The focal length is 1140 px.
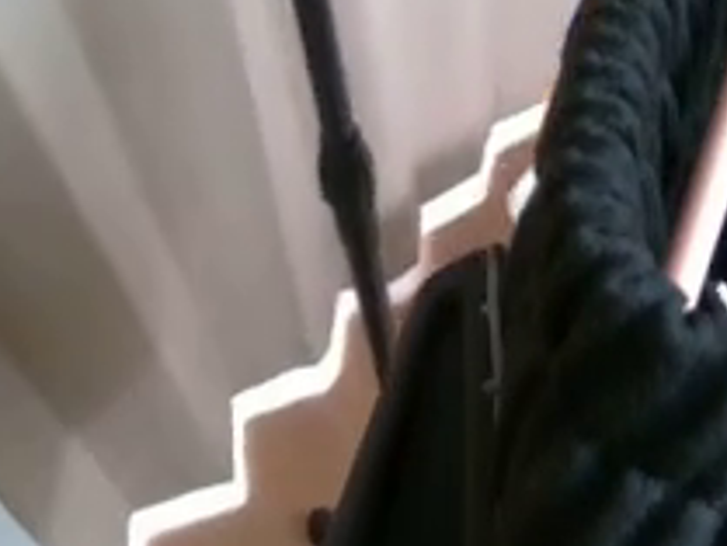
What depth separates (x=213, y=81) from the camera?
1.132m

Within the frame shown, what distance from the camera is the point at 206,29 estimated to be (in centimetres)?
108.7

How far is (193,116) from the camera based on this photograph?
1.135 m

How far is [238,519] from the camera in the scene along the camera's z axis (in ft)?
4.997
